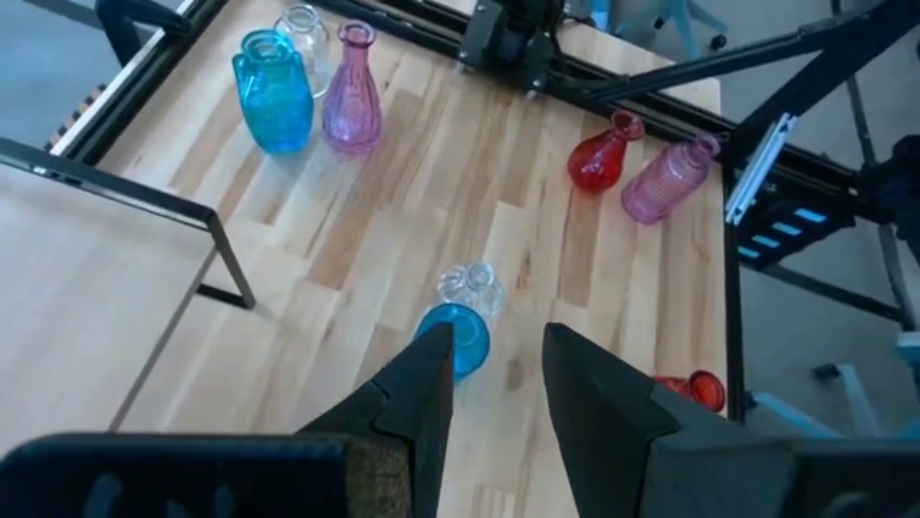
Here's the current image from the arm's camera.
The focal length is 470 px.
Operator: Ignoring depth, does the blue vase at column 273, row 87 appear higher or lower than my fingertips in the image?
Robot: Higher
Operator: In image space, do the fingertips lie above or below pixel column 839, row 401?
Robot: Above
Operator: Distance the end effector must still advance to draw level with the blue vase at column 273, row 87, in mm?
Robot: About 375 millimetres
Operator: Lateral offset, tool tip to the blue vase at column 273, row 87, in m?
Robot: Left: 0.192 metres
